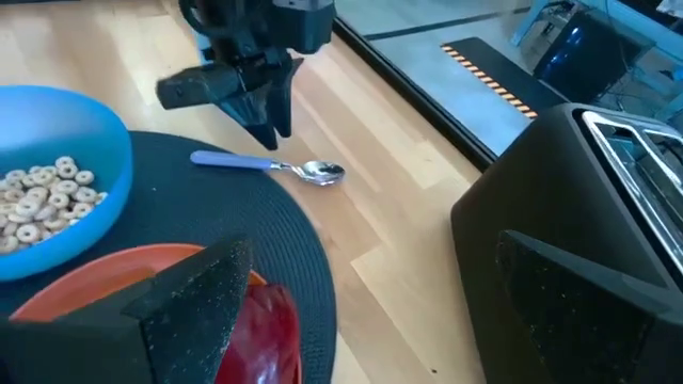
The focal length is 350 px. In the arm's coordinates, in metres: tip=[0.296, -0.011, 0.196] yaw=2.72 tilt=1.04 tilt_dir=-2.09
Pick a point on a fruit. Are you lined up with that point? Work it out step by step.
Fruit: pixel (268, 331)
Where the gripper would land if lowered straight down: (308, 379)
Offset right in the image ≈ -0.033 m
Offset up in the image ≈ 0.013 m
Image right, in the arm's axes = (cos(yaw), sin(yaw)) = (cos(2.72), sin(2.72)) = (-0.912, 0.409)
Image up, in the arm's axes = (-sin(yaw), cos(yaw)) = (-0.409, -0.912)
Move = offset right · image right + offset up · image up = -0.033 · (-0.912, 0.409) + 0.013 · (-0.409, -0.912) = (0.025, -0.025) m
New position = tip + move = (0.296, -0.011) + (0.025, -0.025) = (0.321, -0.036) m
Length of the move = √(0.025² + (-0.025)²) = 0.035 m
Lined up (within 0.02 m)? 0.035 ≥ 0.02, so no
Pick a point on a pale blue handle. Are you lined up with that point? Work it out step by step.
Pale blue handle: pixel (229, 160)
Where the gripper would land if lowered straight down: (308, 379)
Offset right in the image ≈ -0.097 m
Offset up in the image ≈ 0.202 m
Image right, in the arm's axes = (cos(yaw), sin(yaw)) = (cos(2.72), sin(2.72)) = (-0.912, 0.409)
Image up, in the arm's axes = (-sin(yaw), cos(yaw)) = (-0.409, -0.912)
Move = offset right · image right + offset up · image up = -0.097 · (-0.912, 0.409) + 0.202 · (-0.409, -0.912) = (0.006, -0.224) m
New position = tip + move = (0.296, -0.011) + (0.006, -0.224) = (0.302, -0.235) m
Length of the move = √(0.006² + (-0.224)²) = 0.224 m
Lined up (within 0.02 m)? 0.224 ≥ 0.02, so no
